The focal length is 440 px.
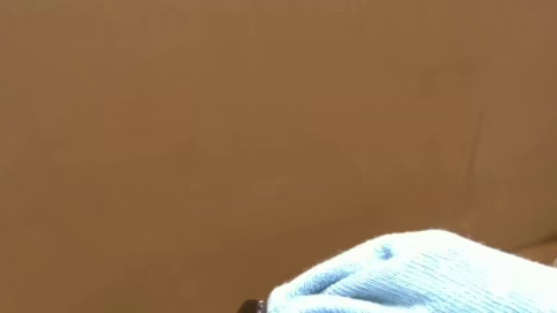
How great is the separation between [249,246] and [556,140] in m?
0.504

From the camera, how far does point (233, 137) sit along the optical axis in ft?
1.870

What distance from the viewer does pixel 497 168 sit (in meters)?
0.684

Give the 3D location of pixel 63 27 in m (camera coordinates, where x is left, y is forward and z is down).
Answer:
(0.222, 0.454, -0.134)

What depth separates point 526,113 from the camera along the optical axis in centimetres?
62.8

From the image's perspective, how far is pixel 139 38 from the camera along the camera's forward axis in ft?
1.544

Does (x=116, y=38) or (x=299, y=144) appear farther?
(x=299, y=144)

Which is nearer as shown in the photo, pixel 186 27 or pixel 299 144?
pixel 186 27

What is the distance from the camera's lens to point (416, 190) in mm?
685

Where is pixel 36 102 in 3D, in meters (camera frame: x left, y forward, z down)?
(0.277, 0.501, -0.062)

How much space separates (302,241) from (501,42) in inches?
16.02

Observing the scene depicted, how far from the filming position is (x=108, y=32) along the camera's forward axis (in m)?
0.464

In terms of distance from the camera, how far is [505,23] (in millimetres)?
535

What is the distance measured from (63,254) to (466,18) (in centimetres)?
64.4

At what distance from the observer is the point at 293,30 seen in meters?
0.494

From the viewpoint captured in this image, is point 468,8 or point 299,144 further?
point 299,144

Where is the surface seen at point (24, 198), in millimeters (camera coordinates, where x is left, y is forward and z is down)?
(339, 579, 56)

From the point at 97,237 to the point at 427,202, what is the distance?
1.687 feet

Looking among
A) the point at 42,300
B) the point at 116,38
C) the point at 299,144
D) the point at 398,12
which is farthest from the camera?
the point at 42,300

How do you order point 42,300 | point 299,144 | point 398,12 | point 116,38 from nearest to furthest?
point 116,38, point 398,12, point 299,144, point 42,300

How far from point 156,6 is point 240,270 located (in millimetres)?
454

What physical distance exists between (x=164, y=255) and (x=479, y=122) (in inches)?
20.21

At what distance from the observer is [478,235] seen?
77.8 cm
